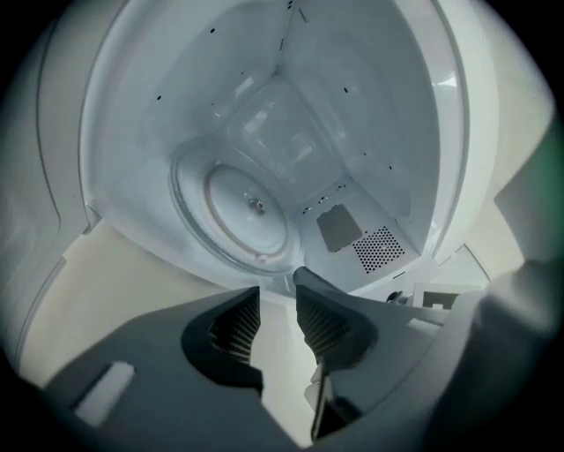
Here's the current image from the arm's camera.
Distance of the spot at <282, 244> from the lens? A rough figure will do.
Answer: About 0.23 m
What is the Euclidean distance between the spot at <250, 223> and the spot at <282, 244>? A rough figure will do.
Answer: About 0.07 m
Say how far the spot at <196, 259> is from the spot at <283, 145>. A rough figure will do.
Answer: About 0.27 m
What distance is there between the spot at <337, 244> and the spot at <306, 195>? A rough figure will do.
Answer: About 0.16 m
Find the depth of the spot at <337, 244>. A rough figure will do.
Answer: About 0.23 m
